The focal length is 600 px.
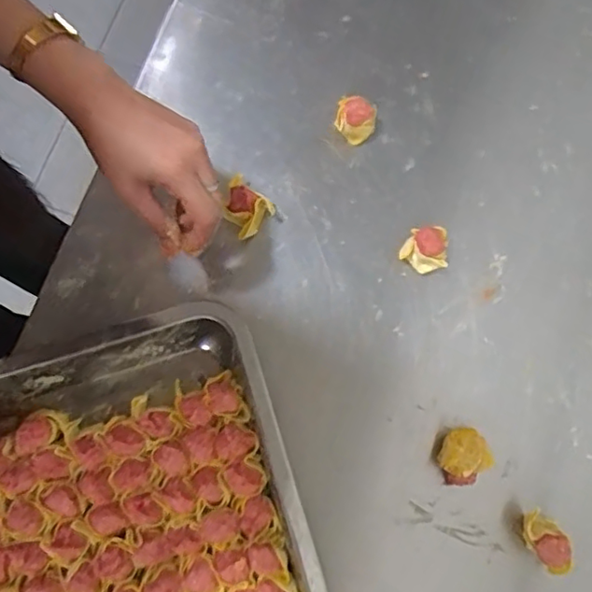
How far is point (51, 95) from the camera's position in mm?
411

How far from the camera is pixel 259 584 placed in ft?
1.485

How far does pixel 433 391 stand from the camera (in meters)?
0.516

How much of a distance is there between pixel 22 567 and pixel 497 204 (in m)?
0.495

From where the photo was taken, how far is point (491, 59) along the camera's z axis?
1.961 ft

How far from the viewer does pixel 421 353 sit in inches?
20.55

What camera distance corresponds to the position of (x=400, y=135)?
570 millimetres

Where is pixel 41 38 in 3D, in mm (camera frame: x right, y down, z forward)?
(-168, -170, 400)

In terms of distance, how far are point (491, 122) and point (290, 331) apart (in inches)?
11.12

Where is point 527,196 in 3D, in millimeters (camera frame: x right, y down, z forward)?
(214, -92, 561)

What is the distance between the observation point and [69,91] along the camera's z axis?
40.7cm

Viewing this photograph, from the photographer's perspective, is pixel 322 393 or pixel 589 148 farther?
pixel 589 148

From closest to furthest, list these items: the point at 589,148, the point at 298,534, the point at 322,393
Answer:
1. the point at 298,534
2. the point at 322,393
3. the point at 589,148

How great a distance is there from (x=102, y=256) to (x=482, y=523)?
0.403 meters

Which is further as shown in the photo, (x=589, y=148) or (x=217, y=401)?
(x=589, y=148)

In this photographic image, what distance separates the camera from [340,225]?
1.802 feet

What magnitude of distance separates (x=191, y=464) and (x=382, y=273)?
23.0cm

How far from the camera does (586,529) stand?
0.505 metres

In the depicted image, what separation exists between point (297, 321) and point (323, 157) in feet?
0.515

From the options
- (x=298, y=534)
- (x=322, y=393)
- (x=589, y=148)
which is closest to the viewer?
(x=298, y=534)

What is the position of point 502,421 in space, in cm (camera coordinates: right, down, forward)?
(17.5, 10.6, 51.2)

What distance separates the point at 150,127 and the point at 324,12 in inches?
11.17

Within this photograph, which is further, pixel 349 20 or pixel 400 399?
pixel 349 20
